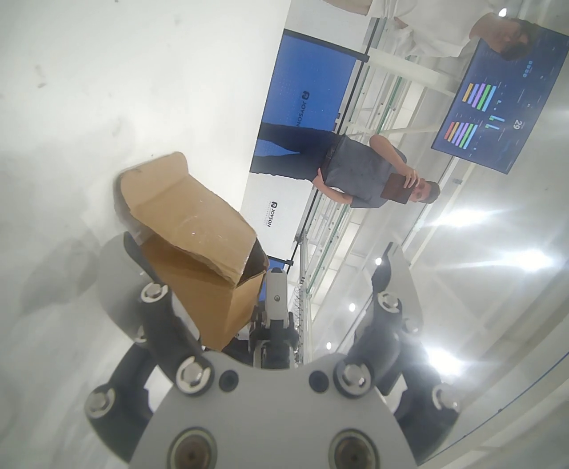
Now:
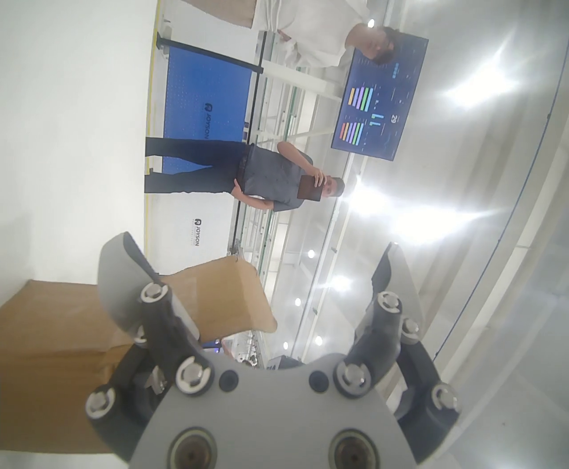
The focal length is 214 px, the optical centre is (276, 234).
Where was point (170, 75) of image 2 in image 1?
[275, 62]
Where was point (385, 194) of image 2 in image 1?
[488, 212]
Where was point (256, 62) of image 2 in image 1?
[362, 50]
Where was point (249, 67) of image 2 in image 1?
[354, 55]
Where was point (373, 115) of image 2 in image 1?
[492, 117]
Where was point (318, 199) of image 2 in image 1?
[404, 202]
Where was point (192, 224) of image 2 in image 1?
[268, 206]
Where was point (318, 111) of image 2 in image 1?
[422, 105]
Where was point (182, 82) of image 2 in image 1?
[284, 70]
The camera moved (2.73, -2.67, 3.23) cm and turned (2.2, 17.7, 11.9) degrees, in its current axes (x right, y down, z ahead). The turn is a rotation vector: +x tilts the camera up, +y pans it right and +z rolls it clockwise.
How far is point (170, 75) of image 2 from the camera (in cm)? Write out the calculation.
In image 1: (275, 62)
Lens distortion: too large to triangulate
Estimated depth ≈ 232.9 cm
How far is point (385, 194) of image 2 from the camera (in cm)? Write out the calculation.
In image 1: (488, 212)
Lens distortion: too large to triangulate
Estimated depth ≈ 418.7 cm
